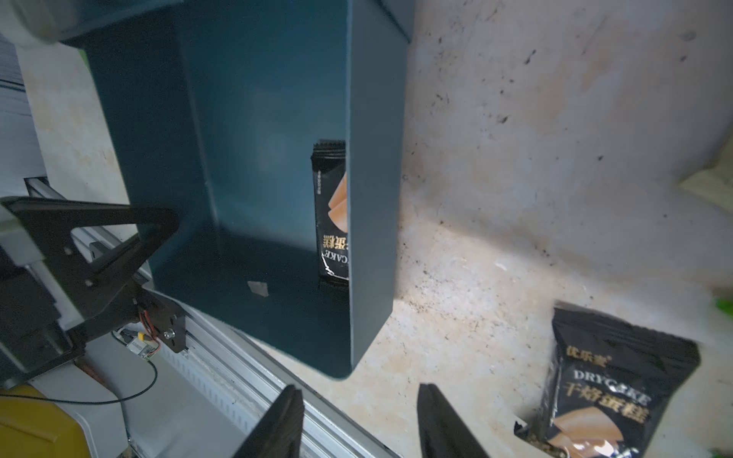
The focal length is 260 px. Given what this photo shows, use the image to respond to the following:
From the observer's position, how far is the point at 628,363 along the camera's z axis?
117mm

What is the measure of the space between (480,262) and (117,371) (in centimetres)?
68.7

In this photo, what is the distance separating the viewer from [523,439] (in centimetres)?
15.0

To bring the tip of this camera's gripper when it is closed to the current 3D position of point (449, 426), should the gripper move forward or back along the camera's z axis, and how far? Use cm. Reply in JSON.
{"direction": "back", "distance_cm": 2.5}

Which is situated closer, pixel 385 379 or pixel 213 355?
pixel 385 379

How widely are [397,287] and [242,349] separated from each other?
211mm

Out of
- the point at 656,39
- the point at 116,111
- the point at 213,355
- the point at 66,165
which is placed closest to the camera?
the point at 656,39

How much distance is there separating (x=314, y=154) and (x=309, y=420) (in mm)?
247

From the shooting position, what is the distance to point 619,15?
9.7cm

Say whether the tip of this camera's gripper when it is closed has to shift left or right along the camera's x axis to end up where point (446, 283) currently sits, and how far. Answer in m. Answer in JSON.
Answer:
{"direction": "right", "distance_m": 0.047}

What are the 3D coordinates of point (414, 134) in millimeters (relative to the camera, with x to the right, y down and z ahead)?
(29, -54, 142)

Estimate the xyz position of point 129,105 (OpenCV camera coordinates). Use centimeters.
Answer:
(-15.7, -8.4, 17.3)

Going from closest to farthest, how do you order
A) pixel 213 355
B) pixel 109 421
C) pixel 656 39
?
pixel 656 39 → pixel 213 355 → pixel 109 421

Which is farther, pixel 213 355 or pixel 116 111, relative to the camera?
pixel 213 355

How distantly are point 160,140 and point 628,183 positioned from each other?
27.8 cm

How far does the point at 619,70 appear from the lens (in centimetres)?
10.0

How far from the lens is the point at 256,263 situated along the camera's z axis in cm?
22.1

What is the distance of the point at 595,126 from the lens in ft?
0.35

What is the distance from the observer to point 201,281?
0.20 m

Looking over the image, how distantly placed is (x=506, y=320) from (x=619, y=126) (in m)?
0.10

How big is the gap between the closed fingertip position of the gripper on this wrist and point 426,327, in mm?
88

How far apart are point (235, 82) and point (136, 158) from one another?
85 mm

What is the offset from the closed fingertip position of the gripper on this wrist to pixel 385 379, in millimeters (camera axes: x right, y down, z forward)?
(14, 54, 110)

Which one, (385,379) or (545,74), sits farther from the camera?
(385,379)

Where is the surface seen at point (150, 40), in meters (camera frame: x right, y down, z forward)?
(-0.146, -0.128, 0.177)

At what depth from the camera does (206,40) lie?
18.2 cm

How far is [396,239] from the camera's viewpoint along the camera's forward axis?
15.6cm
